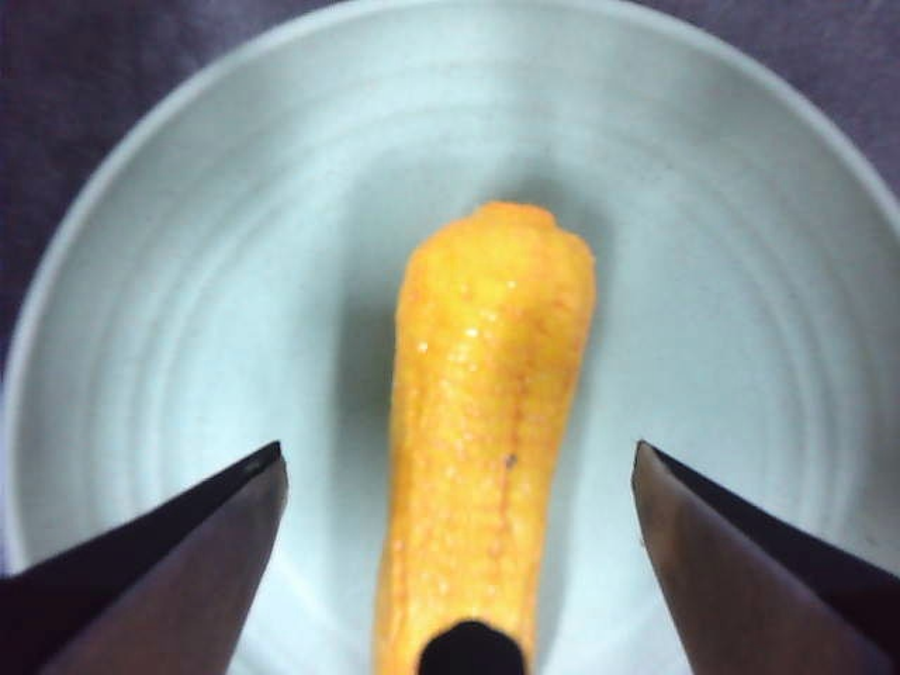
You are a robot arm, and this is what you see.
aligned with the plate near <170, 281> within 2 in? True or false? False.
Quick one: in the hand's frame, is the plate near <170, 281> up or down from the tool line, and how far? Up: 1.3 in.
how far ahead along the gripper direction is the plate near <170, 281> 0.9 in.
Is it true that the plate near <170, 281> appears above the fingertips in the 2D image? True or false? True.
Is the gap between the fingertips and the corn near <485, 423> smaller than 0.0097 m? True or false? False.
